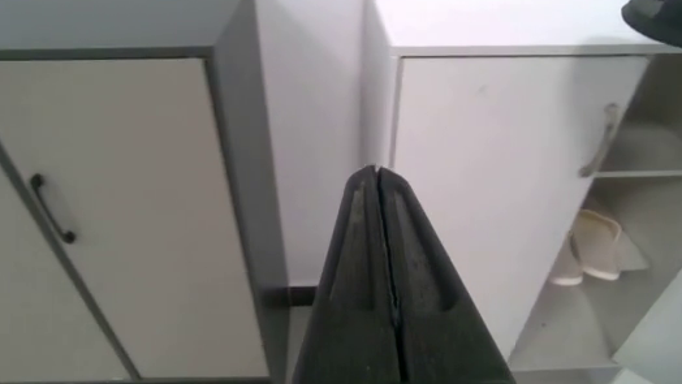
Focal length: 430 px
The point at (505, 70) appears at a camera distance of 39 cm.
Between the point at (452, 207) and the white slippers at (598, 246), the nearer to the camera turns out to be the point at (452, 207).
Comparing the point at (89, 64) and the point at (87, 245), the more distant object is the point at (87, 245).
